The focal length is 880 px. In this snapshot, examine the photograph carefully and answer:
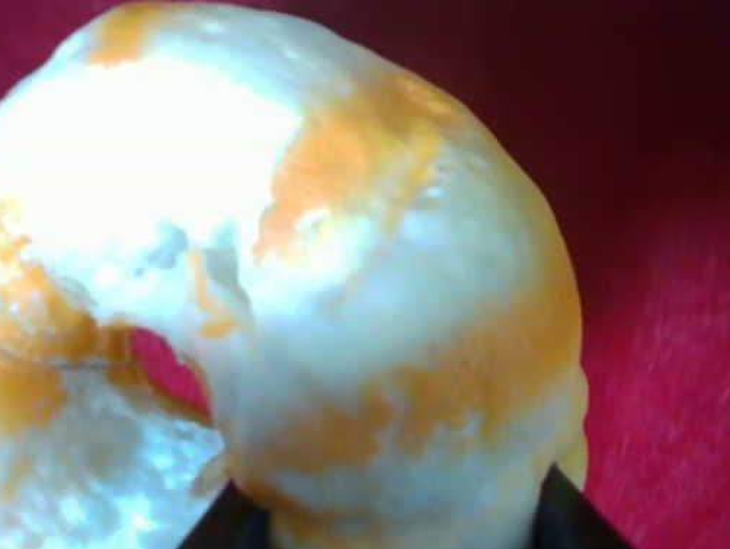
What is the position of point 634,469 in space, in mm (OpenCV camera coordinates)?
(74, 54, 245)

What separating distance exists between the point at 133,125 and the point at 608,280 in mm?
158

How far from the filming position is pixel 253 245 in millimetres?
94

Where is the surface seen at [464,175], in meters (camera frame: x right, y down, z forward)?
(0.011, -0.011, 0.099)

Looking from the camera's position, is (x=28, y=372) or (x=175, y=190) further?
(x=28, y=372)

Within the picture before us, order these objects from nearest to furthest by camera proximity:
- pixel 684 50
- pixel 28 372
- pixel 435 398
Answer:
1. pixel 435 398
2. pixel 28 372
3. pixel 684 50

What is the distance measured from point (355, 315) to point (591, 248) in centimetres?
14.8

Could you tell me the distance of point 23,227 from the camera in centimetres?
10.4

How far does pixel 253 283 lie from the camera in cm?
9.3

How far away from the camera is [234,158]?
95 millimetres

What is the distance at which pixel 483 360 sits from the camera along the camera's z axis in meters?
0.093

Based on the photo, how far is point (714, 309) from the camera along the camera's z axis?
23.0cm

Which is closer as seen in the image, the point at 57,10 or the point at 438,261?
the point at 438,261

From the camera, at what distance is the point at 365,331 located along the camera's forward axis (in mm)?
90

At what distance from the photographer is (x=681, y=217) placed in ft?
0.729

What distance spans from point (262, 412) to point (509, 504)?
2.9 cm

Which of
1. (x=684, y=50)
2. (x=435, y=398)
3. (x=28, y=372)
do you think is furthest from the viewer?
(x=684, y=50)

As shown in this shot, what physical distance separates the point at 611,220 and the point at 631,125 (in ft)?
0.077

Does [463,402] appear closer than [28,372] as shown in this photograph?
Yes

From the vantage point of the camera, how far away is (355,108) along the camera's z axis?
9.9cm

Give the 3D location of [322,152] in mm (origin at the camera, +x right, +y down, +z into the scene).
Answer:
(-5, -13, 95)
